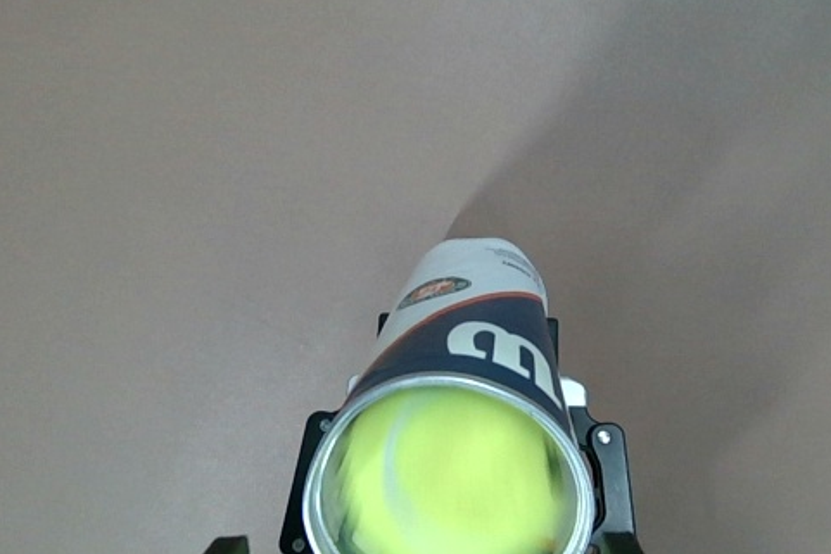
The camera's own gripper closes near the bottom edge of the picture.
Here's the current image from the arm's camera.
lateral move to align with the can at (484, 335) (inches; use signs: + is right): 0.6
vertical error from the gripper's centerline to the can at (484, 335), wrist view (inches; positive means down): -2.0
L/R offset from the gripper to the ball at (448, 499) (inches; count right as positive): 0.2
gripper line to the ball at (448, 499), vertical (wrist cam) (inches; positive means down): -0.4
end effector to the can at (484, 335) axial (inches): 0.8
